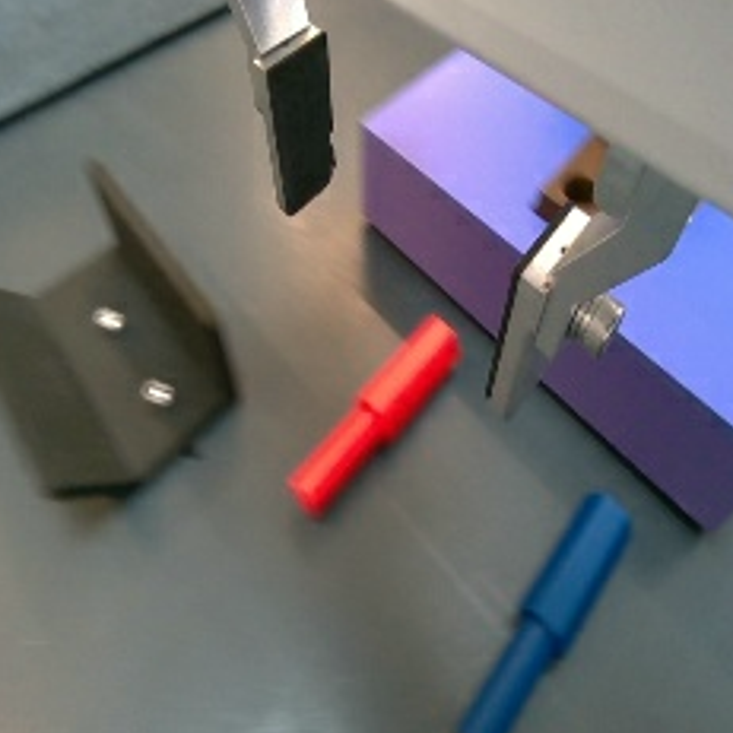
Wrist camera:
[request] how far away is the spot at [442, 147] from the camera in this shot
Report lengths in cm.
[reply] approx. 27.2 cm
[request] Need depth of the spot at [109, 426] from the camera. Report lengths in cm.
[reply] approx. 24.3 cm
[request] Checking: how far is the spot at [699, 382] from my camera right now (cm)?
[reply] approx. 20.1 cm
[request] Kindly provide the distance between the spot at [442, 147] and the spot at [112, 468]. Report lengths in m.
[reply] approx. 0.206 m
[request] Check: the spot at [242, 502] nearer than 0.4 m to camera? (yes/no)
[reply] yes
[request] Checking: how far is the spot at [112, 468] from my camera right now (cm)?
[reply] approx. 22.5 cm
